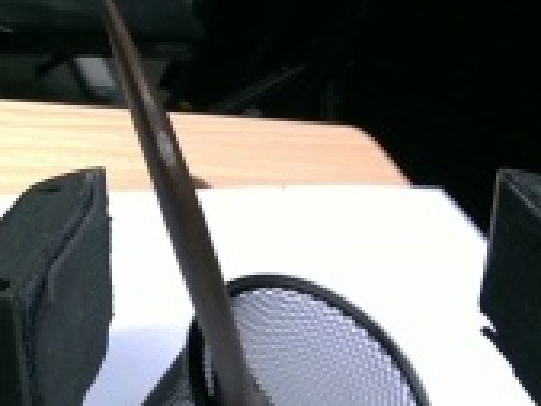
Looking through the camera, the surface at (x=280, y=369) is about 25.5cm away.
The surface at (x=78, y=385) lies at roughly 8.8cm from the camera.
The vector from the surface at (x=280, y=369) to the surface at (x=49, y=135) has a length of 23.5cm.
